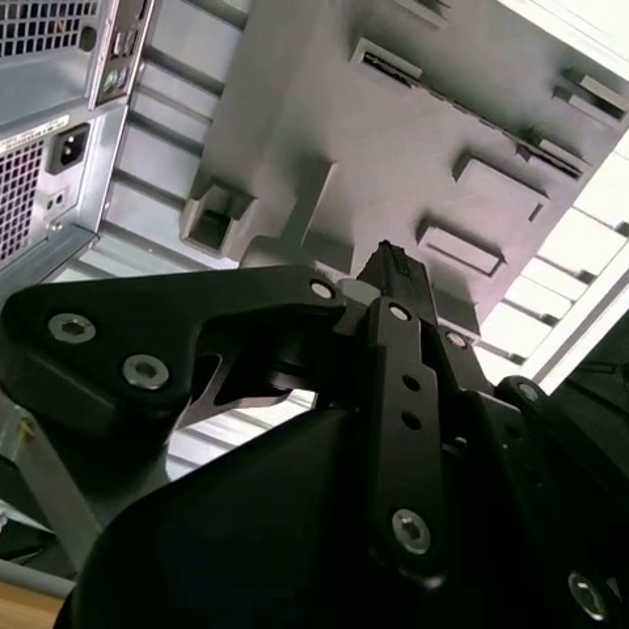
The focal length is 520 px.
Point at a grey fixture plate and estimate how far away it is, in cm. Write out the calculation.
Position in the image: (302, 104)
Edges: (223, 94), (585, 185)
Span in the image = √((585 - 223)² + (185 - 94)²) = 373 px
Actual span ≈ 22.3 cm
Distance = focal length × actual span / span in the image = 520 × 22.3 / 373 = 31.1 cm
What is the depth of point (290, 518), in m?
0.07
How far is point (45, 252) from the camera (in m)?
0.31
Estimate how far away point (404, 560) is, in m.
0.06
